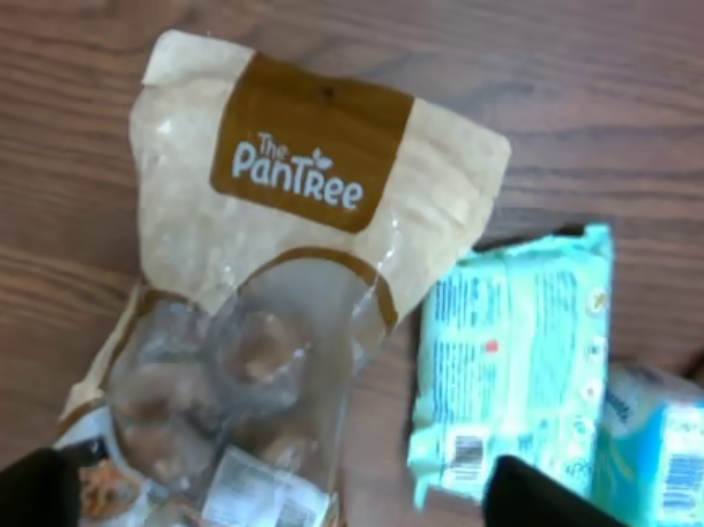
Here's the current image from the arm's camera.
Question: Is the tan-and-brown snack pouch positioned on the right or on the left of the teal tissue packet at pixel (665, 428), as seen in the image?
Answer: Left.

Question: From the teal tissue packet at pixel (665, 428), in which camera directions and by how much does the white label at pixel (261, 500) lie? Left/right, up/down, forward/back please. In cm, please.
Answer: Left by 14.9 cm; down by 3.8 cm; forward by 3.1 cm.

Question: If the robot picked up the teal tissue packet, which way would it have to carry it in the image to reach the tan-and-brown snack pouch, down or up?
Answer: Up.

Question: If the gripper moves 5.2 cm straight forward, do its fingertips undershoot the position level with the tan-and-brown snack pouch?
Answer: Yes.

